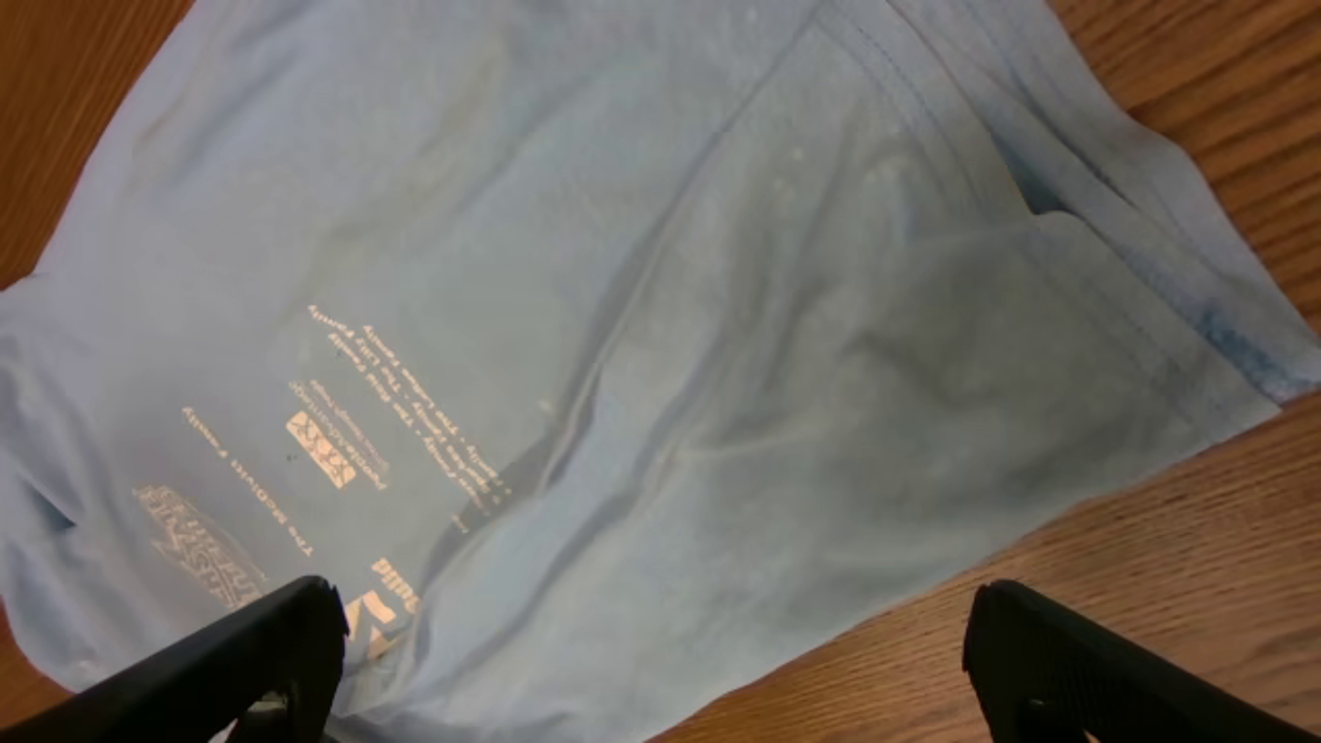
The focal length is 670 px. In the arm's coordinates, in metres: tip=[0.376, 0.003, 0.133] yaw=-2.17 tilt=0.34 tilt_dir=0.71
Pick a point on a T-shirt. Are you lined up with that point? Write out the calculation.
T-shirt: at (599, 320)
Where the gripper would land: (797, 339)
Gap right in the image ≈ -0.072 m
Gap up in the image ≈ -0.001 m
Image right, in the arm's axes = (cos(yaw), sin(yaw)) = (cos(-2.17), sin(-2.17)) = (-0.564, -0.826)
Image up, in the arm's axes = (-sin(yaw), cos(yaw)) = (0.826, -0.564)
Move = gap right × image right + gap up × image up = -0.072 × (-0.564, -0.826) + (-0.001) × (0.826, -0.564) = (0.040, 0.060) m
New position = tip + move = (0.376, 0.003) + (0.040, 0.060) = (0.416, 0.063) m
Distance to move = √(0.040² + 0.060²) = 0.072 m
Lined up (within 0.02 m)? 0.072 ≥ 0.02, so no
